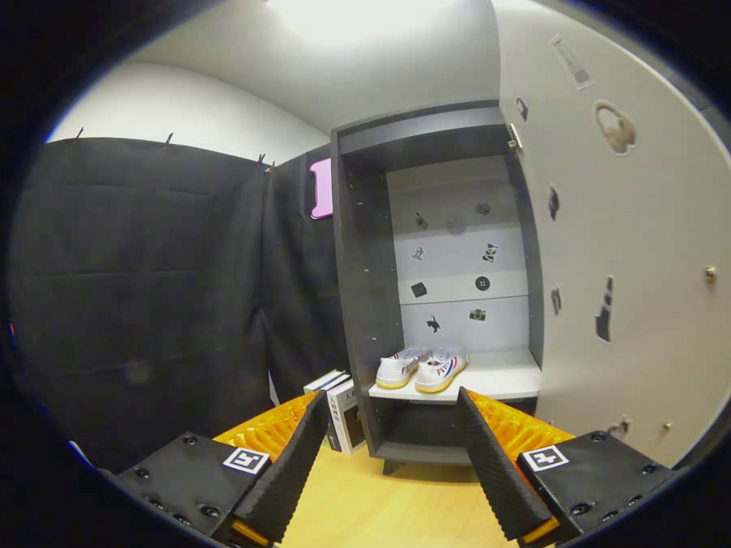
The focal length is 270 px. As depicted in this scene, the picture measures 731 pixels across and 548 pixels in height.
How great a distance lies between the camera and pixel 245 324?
97.0 centimetres

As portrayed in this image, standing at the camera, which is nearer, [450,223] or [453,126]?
[453,126]

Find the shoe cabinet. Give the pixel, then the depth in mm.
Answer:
[365, 296], 524 mm

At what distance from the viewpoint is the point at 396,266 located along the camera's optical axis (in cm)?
71.8

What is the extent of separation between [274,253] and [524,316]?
906 mm

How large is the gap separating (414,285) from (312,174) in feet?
2.150

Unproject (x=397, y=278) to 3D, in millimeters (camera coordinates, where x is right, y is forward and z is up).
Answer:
(85, 715, -15)

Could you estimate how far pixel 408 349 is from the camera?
64.7cm

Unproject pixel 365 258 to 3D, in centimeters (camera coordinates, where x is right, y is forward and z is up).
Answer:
(-0.1, 54.7, 3.7)

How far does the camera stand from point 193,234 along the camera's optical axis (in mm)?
842

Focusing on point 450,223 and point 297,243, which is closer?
point 450,223

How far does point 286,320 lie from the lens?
3.282ft

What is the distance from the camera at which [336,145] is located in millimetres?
480

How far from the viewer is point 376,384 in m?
0.495

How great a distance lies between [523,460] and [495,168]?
75.1 centimetres

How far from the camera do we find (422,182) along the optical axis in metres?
0.701

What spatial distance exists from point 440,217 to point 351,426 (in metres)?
0.691

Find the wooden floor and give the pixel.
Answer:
[389, 514]

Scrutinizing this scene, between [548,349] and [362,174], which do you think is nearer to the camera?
[548,349]
